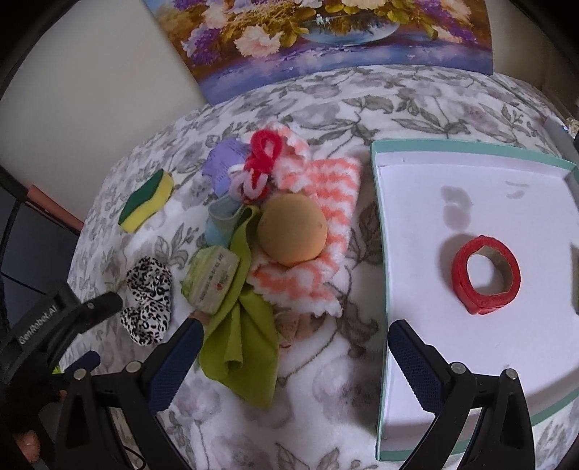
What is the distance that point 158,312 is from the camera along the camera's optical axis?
0.178 metres

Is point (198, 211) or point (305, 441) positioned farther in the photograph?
point (198, 211)

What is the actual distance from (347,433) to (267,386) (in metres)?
0.068

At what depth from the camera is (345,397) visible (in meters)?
0.128

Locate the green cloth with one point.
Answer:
(242, 347)

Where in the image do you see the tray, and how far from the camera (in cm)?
(416, 283), 13.9 cm

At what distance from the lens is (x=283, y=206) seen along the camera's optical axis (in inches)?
5.87

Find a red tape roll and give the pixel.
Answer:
[486,275]

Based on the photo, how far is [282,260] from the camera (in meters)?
0.153

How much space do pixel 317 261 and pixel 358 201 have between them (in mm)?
73

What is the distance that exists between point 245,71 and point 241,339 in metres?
0.435

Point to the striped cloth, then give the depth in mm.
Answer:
(326, 203), 164 mm

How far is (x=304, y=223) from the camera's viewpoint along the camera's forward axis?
0.476 ft

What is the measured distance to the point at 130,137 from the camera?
0.469 metres

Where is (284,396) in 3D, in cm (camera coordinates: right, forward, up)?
(-0.7, 14.1, -10.5)

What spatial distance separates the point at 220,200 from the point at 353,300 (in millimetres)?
128

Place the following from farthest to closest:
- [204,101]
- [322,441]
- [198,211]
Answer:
[204,101] > [198,211] > [322,441]

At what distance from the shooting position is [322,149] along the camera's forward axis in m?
0.214

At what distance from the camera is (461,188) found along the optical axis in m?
0.147

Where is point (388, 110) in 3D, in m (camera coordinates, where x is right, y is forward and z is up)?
(0.114, 0.207, 0.173)

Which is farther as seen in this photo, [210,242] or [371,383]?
[210,242]
